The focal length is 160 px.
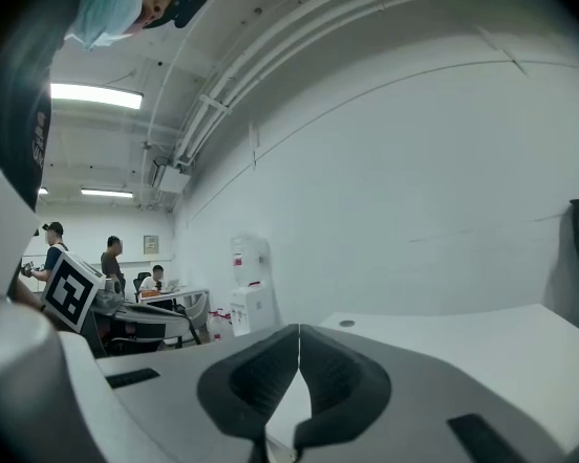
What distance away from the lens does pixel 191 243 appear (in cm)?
288.7

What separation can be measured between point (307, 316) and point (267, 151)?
152.1cm

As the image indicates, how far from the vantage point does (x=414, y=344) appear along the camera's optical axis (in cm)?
30.0

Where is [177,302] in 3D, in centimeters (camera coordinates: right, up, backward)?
(-303.6, -181.6, -357.0)

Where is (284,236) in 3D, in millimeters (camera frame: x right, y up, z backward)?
(-38, -37, -1265)

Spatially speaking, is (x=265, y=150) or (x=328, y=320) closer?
(x=328, y=320)

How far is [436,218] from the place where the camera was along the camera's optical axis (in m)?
0.60

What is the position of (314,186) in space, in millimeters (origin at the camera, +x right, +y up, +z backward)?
(172, 320, -1110)

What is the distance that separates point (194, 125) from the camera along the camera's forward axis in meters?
1.58

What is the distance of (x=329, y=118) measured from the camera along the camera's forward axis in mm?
1054

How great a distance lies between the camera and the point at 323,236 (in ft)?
3.39

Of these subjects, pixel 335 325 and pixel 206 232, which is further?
pixel 206 232

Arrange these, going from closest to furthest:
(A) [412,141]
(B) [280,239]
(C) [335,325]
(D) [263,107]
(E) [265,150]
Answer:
(C) [335,325]
(A) [412,141]
(B) [280,239]
(E) [265,150]
(D) [263,107]

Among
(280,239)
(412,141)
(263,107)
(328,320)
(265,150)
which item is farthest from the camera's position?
(263,107)

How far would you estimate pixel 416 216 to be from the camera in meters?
0.67

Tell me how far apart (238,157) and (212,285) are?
5.938ft

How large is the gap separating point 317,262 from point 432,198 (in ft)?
2.58

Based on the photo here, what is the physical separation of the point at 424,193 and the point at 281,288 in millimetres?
1184

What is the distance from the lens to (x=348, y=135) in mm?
952

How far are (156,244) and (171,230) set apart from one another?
58.7cm

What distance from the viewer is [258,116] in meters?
1.69

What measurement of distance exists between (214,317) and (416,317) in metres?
1.94

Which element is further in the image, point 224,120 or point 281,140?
point 224,120
